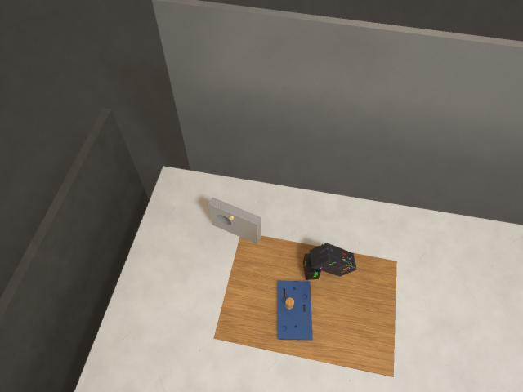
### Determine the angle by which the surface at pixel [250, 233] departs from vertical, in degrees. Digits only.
0

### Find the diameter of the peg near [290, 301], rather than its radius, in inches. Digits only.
0.7

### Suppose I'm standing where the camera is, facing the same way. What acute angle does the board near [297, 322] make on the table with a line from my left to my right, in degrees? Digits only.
89

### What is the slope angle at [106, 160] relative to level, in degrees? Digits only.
90

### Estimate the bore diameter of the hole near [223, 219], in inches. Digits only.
1.6

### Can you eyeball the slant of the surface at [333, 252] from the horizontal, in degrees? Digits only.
42

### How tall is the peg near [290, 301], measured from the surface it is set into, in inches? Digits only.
0.9

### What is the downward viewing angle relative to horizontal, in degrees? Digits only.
58

